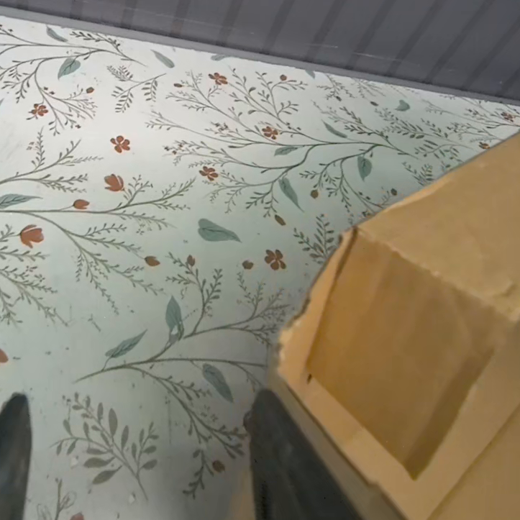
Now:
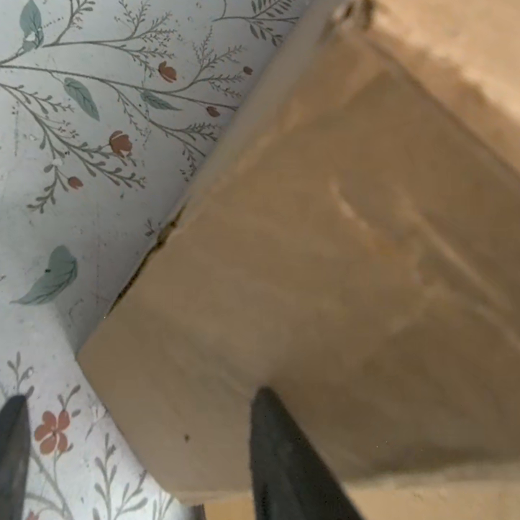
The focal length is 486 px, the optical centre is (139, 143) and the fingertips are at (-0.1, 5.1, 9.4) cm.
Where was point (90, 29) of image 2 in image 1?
[219, 316]
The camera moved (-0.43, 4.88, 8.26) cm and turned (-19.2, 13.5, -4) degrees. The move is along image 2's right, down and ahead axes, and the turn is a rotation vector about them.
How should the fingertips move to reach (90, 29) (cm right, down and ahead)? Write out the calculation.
In image 1: (219, 316)
Lens distortion: small, but non-square pixels can throw off triangulation
Estimated depth ≈ 24.3 cm
Right of the camera ≈ -2.4 cm
Down from the camera ≈ -5.3 cm
From the fingertips = (right, down, depth) − fingertips = (-2.4, -5.3, 24.3) − (-0.1, 5.1, 9.4) = (-2.3, -10.4, 14.9) cm
Between the fingers? no
